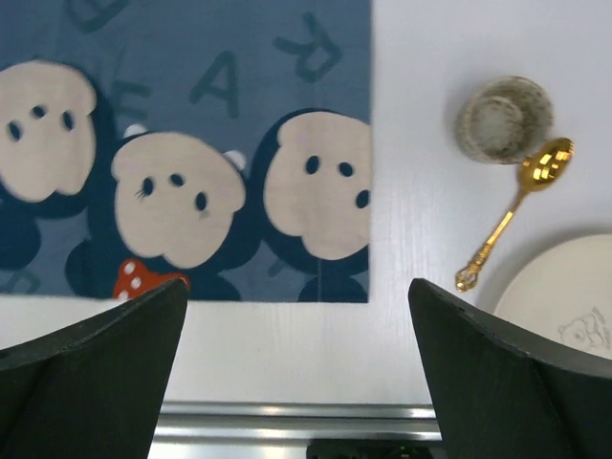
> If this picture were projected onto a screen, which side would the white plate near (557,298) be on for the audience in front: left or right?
right
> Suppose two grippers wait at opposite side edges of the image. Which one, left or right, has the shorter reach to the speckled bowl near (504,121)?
right
